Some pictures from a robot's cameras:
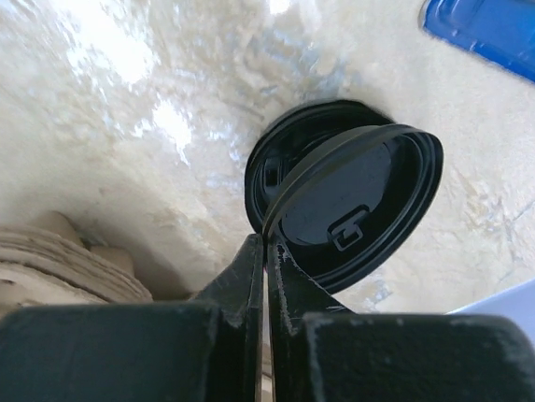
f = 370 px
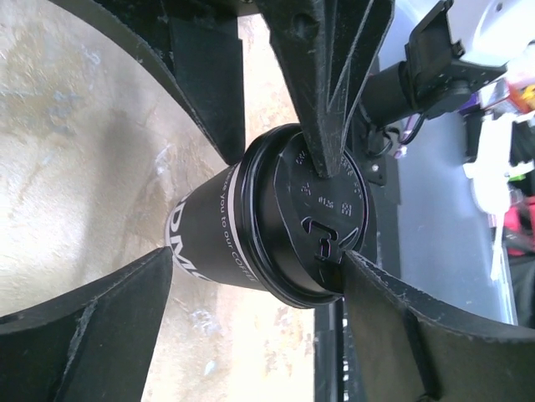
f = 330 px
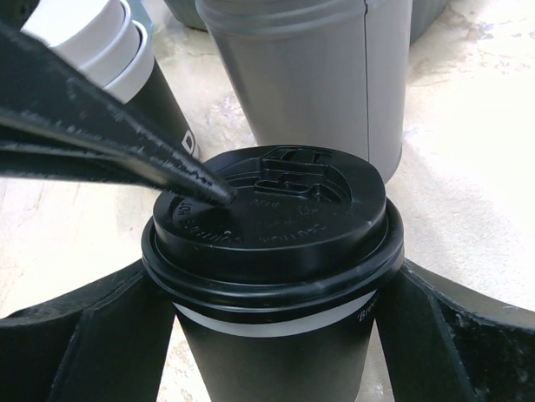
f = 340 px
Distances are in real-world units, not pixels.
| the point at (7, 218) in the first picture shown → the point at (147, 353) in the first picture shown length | 9.3 inches |
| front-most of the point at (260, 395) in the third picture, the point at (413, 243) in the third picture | the point at (260, 395) in the third picture |
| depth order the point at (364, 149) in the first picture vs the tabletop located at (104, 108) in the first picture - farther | the tabletop located at (104, 108) in the first picture |
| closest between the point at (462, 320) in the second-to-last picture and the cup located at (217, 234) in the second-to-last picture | the point at (462, 320) in the second-to-last picture |
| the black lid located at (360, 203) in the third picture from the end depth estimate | 7.1 inches |
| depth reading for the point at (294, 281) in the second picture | 5.3 inches |
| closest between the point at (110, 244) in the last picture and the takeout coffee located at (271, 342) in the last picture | the takeout coffee located at (271, 342) in the last picture |
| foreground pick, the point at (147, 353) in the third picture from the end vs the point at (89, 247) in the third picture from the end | the point at (147, 353) in the third picture from the end |
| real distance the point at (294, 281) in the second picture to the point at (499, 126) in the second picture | 26.4 inches |
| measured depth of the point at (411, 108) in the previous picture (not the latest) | 14.1 inches |
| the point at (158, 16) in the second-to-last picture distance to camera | 5.1 inches |
